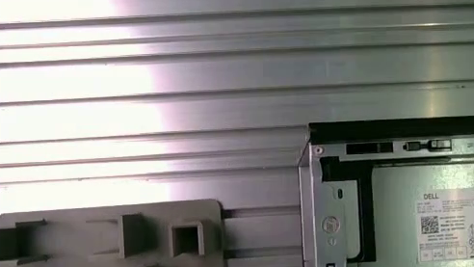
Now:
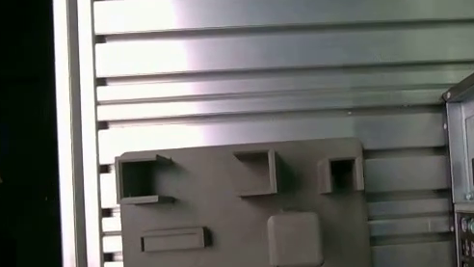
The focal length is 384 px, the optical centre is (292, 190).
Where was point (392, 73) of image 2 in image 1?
[253, 138]
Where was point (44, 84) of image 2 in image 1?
hidden
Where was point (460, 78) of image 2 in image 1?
hidden
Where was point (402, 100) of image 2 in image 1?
[261, 163]
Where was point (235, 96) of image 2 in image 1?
[107, 160]
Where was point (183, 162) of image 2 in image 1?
[57, 222]
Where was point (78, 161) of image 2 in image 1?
out of view
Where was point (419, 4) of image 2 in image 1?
[280, 72]
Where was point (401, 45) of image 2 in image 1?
[261, 111]
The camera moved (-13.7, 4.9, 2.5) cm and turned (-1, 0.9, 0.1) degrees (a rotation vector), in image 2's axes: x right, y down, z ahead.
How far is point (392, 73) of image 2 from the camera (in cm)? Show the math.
In image 1: (253, 138)
Lens distortion: small
With the camera's turn undone = (253, 138) rotated by (1, -0.9, -0.1) degrees = (247, 131)
Disparity in x = 247 - 392 = -145 px
Pixels from centre = 247 - 292 = -45 px
Depth = (focal length · move right - pixels from centre · move ahead) / disparity = (384 · (-13.7) - (-45) · 2.5) / (-145) = (-5260.8 - (-112.5)) / (-145) = -5148.3 / (-145) = 35.5 cm
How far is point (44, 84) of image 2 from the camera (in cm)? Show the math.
In image 1: hidden, so can't triangulate
Estimated depth ≈ 111.1 cm
